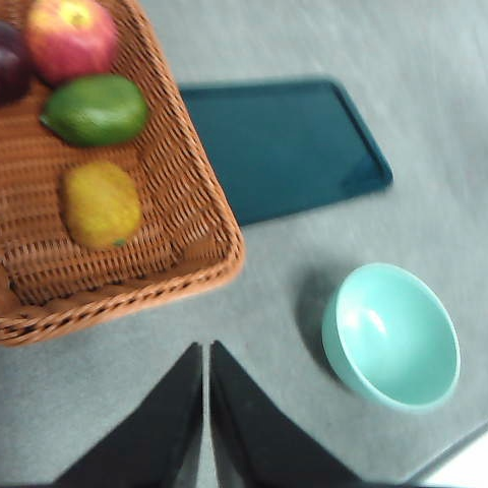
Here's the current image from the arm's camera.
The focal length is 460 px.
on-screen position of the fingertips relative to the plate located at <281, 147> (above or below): Below
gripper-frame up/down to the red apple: Up: 94 millimetres
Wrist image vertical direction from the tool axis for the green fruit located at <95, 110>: Up
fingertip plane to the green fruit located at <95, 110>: 266 millimetres
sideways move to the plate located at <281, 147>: Right: 77 millimetres
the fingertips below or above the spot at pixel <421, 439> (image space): Above
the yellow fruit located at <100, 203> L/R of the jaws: Left
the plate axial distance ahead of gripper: 389 millimetres
